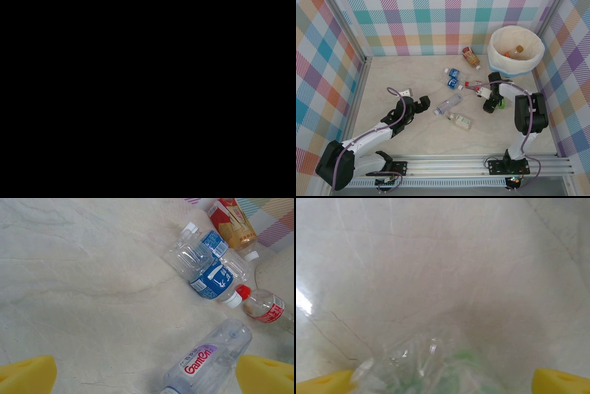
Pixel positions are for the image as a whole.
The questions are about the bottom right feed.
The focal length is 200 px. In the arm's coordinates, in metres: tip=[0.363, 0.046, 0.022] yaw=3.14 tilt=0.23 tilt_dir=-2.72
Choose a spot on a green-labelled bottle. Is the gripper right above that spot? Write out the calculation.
Green-labelled bottle: pixel (433, 385)
Spot straight below the gripper: (440, 368)
Gap right in the picture ≈ -0.003 m
Gap up in the picture ≈ -0.010 m
Picture right, in the arm's axes = (cos(yaw), sin(yaw)) = (cos(3.14), sin(3.14)) = (-1.000, 0.002)
Picture up, in the arm's axes = (-sin(yaw), cos(yaw)) = (-0.002, -1.000)
Move = gap right · picture right + gap up · picture up = -0.003 · (-1.000, 0.002) + (-0.010) · (-0.002, -1.000) = (0.003, 0.010) m
New position = tip + move = (0.363, 0.046) + (0.003, 0.010) = (0.366, 0.056) m
Length of the move = √(0.003² + 0.010²) = 0.010 m
Lined up (within 0.02 m)? 0.010 < 0.02, so yes
